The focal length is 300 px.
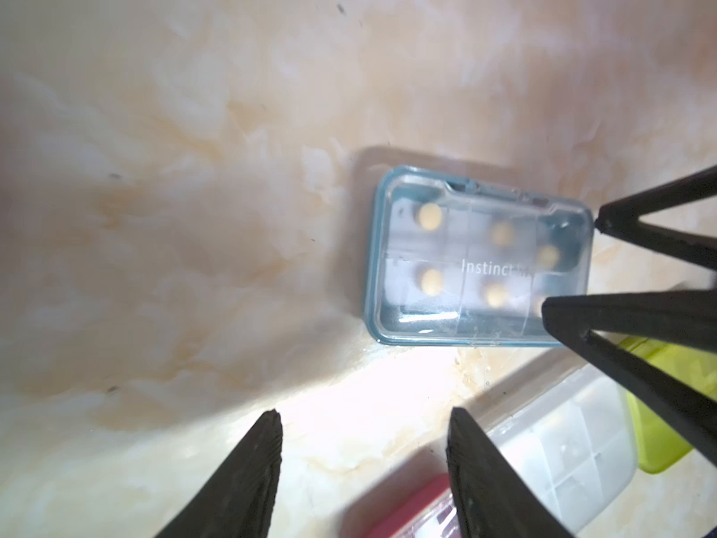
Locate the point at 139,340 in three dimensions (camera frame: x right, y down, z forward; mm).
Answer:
(-82, 25, 114)

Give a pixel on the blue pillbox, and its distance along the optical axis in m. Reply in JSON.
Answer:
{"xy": [477, 261], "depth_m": 0.143}

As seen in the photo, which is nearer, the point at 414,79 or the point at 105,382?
the point at 105,382

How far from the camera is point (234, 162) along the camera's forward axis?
11.8 cm

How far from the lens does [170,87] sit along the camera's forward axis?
11.0cm

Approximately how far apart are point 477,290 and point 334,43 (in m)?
0.12

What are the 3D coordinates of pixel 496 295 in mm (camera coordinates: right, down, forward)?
(67, 12, 147)

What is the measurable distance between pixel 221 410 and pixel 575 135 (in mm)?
222

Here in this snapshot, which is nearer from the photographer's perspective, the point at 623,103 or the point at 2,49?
the point at 2,49

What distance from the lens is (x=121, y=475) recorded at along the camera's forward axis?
0.378 feet

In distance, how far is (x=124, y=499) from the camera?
116mm

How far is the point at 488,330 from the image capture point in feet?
0.47

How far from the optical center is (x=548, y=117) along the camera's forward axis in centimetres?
16.2

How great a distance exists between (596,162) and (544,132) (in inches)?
1.63

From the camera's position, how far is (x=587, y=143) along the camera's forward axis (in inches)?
6.74

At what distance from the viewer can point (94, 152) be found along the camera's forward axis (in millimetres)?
105

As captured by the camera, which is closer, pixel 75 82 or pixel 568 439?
pixel 75 82

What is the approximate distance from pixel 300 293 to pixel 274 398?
0.04m
